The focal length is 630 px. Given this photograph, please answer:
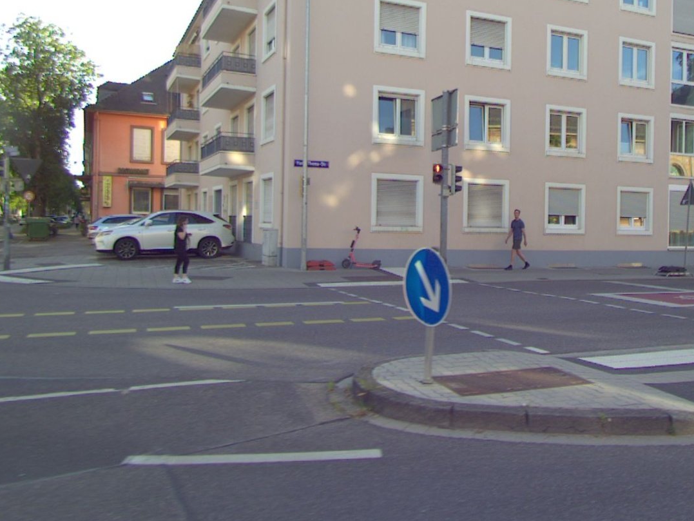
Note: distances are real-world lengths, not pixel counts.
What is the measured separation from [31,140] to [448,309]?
146 feet

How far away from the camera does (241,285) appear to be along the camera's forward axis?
48.8ft

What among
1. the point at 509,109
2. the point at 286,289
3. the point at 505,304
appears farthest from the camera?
the point at 509,109

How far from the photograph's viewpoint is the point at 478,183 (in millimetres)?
20743

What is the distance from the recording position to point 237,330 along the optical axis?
8.33 meters

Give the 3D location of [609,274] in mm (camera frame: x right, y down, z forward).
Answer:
(7783, 405, 18160)

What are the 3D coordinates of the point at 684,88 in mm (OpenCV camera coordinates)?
(13262, -6495, 23384)

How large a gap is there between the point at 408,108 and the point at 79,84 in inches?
1065

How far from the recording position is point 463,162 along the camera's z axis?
20453mm

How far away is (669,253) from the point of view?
76.9 feet

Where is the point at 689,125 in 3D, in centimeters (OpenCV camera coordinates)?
(1355, -513, 2367)

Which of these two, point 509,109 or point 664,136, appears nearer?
point 509,109

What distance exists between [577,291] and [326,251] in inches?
322

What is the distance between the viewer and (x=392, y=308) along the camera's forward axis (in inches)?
409

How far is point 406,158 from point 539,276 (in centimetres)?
558

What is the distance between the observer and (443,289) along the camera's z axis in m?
4.59

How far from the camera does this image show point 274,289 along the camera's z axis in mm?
13894

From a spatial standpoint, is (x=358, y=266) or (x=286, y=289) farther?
(x=358, y=266)

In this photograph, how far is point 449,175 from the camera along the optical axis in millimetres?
17963

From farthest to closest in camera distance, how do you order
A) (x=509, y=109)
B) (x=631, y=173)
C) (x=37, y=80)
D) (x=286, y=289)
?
(x=37, y=80), (x=631, y=173), (x=509, y=109), (x=286, y=289)

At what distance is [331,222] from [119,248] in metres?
7.96

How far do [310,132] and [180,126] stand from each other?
1662 cm

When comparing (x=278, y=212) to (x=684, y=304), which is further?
(x=278, y=212)
